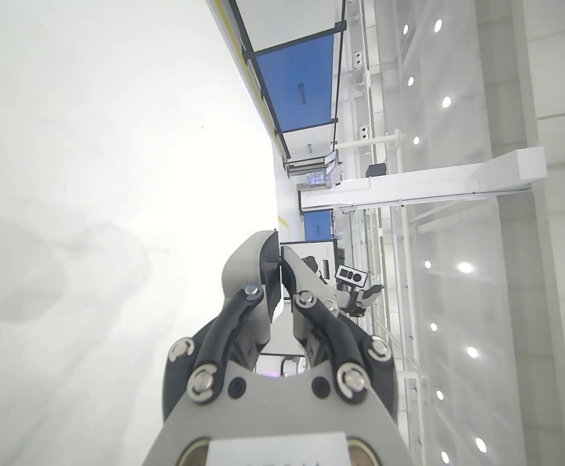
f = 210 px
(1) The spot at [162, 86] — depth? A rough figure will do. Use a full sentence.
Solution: The distance from the camera to the spot at [162, 86] is 203 millimetres.
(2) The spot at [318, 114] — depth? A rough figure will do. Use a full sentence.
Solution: The distance from the camera to the spot at [318, 114] is 2661 millimetres.
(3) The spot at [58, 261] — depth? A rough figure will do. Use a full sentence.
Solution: The distance from the camera to the spot at [58, 261] is 114 millimetres.
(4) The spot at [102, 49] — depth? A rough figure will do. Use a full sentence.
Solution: The distance from the camera to the spot at [102, 49] is 141 millimetres.
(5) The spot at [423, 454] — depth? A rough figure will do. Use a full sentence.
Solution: The distance from the camera to the spot at [423, 454] is 3460 millimetres.
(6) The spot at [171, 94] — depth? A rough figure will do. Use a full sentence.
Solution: The distance from the camera to the spot at [171, 94] is 216 millimetres.
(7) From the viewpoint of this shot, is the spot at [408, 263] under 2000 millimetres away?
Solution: nope
